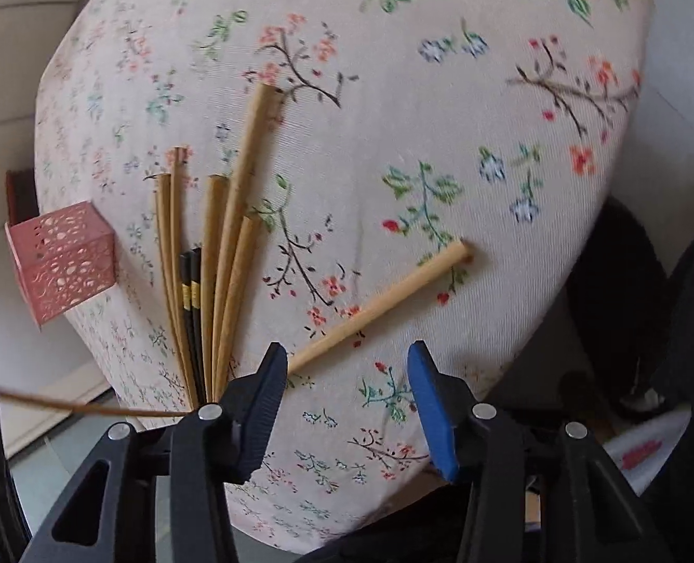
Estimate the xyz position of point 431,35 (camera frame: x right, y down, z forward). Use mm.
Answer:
(30, -87, 86)

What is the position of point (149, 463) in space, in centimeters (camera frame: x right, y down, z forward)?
(-5.1, 4.8, 6.2)

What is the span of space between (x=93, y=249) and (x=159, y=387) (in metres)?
0.164

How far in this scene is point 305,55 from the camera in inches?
4.22

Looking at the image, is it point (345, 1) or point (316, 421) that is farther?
point (316, 421)

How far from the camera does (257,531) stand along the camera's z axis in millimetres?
374

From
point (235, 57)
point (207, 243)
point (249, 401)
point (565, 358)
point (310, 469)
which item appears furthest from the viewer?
point (565, 358)

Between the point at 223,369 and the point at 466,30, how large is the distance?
236 millimetres

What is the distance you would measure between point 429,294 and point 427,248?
19 millimetres

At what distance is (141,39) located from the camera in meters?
0.141

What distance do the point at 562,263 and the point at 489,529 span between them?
9.3 cm

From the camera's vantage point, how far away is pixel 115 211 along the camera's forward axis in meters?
0.216

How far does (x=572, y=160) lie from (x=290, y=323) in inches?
5.78

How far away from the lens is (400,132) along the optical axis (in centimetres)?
10.6

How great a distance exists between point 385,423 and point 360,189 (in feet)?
0.399

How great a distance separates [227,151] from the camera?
142 millimetres

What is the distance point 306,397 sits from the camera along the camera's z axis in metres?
0.182

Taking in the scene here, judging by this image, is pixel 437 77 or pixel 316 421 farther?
pixel 316 421

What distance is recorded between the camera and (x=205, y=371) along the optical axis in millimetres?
216

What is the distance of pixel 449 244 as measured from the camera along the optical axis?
0.114 meters

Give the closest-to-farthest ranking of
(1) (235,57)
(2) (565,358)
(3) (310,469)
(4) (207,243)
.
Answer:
(1) (235,57) < (4) (207,243) < (3) (310,469) < (2) (565,358)

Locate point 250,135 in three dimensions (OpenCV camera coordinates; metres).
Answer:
(-0.044, -0.066, 0.129)

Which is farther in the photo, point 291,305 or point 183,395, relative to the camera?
point 183,395
